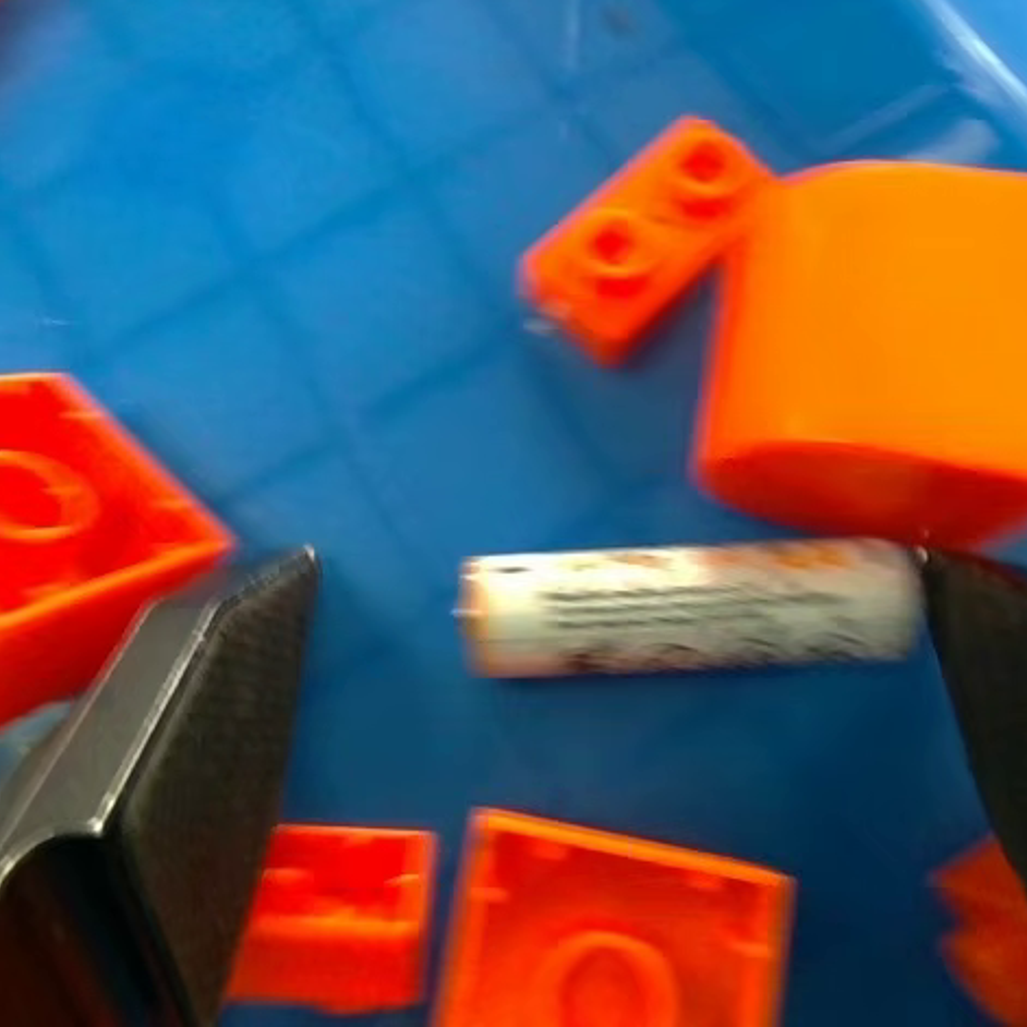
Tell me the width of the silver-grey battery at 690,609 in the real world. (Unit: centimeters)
It's about 1.4 centimeters across.
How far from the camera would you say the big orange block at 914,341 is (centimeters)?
I'd say 8.2 centimeters.
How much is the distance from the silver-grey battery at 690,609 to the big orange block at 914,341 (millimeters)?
They're about 36 millimeters apart.
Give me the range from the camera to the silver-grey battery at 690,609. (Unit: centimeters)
About 9.5 centimeters from the camera.
